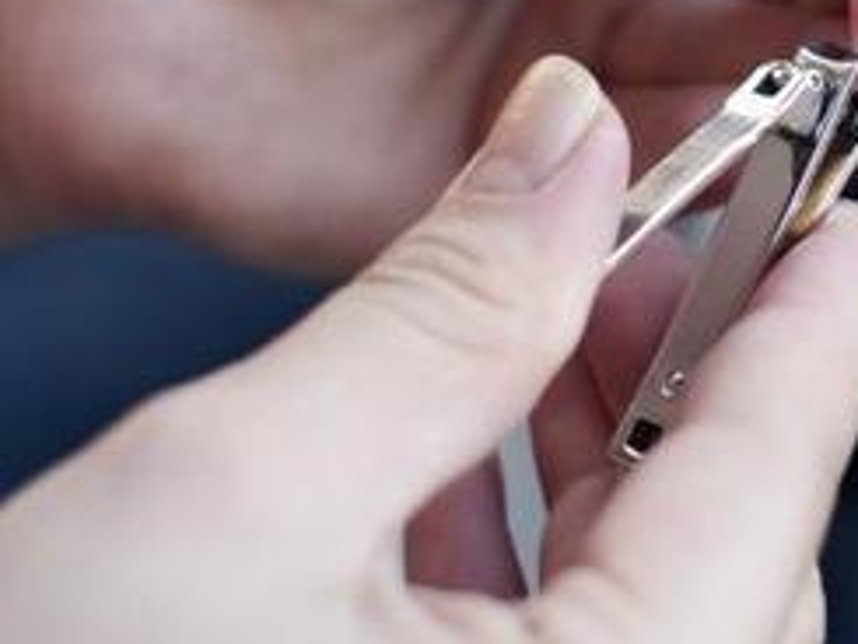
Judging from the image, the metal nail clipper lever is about 0.05 m long.
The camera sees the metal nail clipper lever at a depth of 0.37 m.
